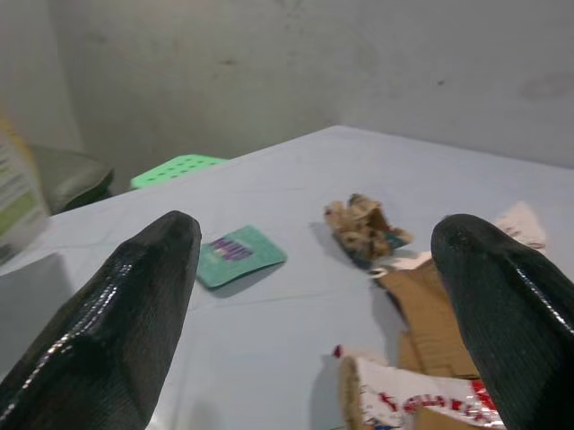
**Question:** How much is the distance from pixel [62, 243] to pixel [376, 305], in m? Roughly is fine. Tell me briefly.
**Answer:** The 3D distance between pixel [62, 243] and pixel [376, 305] comes to 0.31 m.

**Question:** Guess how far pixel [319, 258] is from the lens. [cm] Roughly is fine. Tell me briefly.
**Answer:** In this image, the depth of pixel [319, 258] is roughly 35 cm.

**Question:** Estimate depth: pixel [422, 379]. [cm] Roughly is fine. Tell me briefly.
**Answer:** Looking through the camera, pixel [422, 379] is about 22 cm away.

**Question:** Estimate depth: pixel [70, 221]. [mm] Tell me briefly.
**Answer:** The range from the camera to pixel [70, 221] is 403 mm.

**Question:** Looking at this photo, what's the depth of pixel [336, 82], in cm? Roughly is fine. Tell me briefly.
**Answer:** In this image, the depth of pixel [336, 82] is roughly 86 cm.

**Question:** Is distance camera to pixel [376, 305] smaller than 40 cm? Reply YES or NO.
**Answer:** YES

